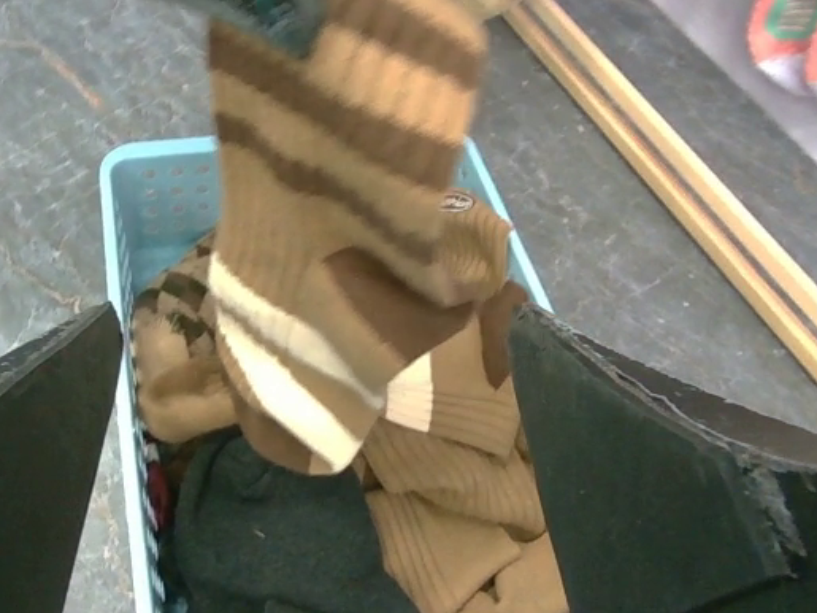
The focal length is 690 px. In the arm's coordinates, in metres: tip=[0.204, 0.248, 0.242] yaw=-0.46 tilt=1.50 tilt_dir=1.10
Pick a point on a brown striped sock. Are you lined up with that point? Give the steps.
Brown striped sock: pixel (340, 294)
Going straight down, the gripper lands at: (276, 426)
Error right in the image ≈ 0.010 m
Error up in the image ≈ 0.016 m
Image right, in the arm's axes = (cos(yaw), sin(yaw)) = (cos(-0.46), sin(-0.46)) = (0.896, -0.444)
Image up, in the arm's axes = (-sin(yaw), cos(yaw)) = (0.444, 0.896)
Move = error right * image right + error up * image up = 0.010 * (0.896, -0.444) + 0.016 * (0.444, 0.896) = (0.016, 0.010) m
New position = tip + move = (0.204, 0.248) + (0.016, 0.010) = (0.220, 0.258) m
Distance to move = sqrt(0.016^2 + 0.010^2) = 0.019 m
Lined up (within 0.02 m)? 0.019 < 0.02, so yes
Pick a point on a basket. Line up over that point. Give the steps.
Basket: pixel (157, 175)
Going straight down, the gripper lands at: (276, 426)
Error right in the image ≈ -0.059 m
Error up in the image ≈ 0.172 m
Image right, in the arm's axes = (cos(yaw), sin(yaw)) = (cos(-0.46), sin(-0.46)) = (0.896, -0.444)
Image up, in the arm's axes = (-sin(yaw), cos(yaw)) = (0.444, 0.896)
Move = error right * image right + error up * image up = -0.059 * (0.896, -0.444) + 0.172 * (0.444, 0.896) = (0.024, 0.180) m
New position = tip + move = (0.204, 0.248) + (0.024, 0.180) = (0.228, 0.428) m
Distance to move = sqrt(0.024^2 + 0.180^2) = 0.182 m
Lined up already (within 0.02 m)? 0.182 >= 0.02, so no
